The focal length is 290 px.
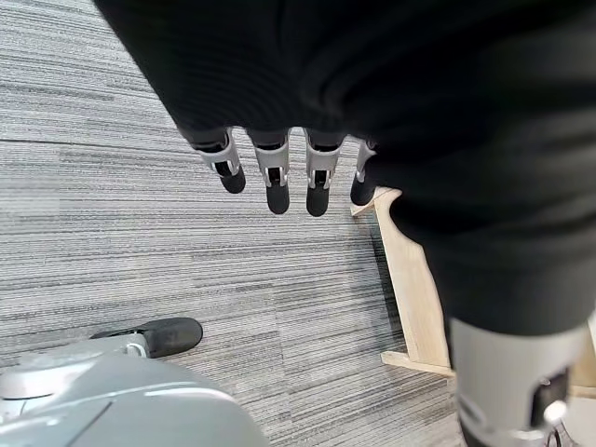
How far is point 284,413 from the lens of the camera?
62.0cm

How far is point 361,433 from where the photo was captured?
686 millimetres

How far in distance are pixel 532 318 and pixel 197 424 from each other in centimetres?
18.7

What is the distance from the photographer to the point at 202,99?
3.03 inches

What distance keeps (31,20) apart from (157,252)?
0.523 m

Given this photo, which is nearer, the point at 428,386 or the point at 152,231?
the point at 152,231

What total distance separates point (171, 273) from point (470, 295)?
58.7cm

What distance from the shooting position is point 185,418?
0.584 ft

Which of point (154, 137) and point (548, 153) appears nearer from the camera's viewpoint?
point (548, 153)

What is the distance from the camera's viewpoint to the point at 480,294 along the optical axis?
0.241ft

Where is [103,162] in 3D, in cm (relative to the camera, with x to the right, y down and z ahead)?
(-39.1, -15.2, 57.1)

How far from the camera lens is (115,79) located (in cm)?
60.6

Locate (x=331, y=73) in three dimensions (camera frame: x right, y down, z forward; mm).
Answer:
(6, -35, 62)

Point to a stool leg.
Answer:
[414,290]

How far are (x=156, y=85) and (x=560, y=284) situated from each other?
105 mm

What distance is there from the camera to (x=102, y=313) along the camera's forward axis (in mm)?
524

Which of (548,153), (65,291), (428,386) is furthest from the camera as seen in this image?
(428,386)

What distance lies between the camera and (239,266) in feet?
2.053
